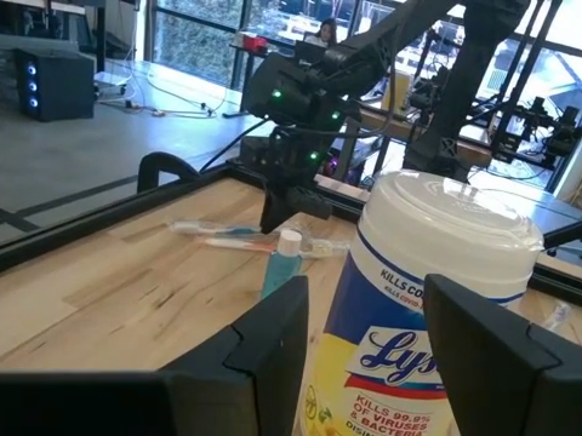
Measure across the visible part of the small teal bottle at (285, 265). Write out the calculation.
True size ≈ 3.4 cm
Edge pixels: (268, 261), (299, 270)
Apparent size = sqrt((299 - 268)^2 + (270 - 261)^2) = 32 px
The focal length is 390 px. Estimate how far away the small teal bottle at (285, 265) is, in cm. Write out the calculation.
Depth = focal length * true size / apparent size = 390 * 3.4 / 32 = 41.4 cm
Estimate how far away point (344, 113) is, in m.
0.512
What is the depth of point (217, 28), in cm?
470.8
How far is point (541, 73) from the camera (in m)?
3.786
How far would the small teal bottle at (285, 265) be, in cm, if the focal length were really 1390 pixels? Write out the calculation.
Depth = focal length * true size / apparent size = 1390 * 3.4 / 32 = 147.7 cm
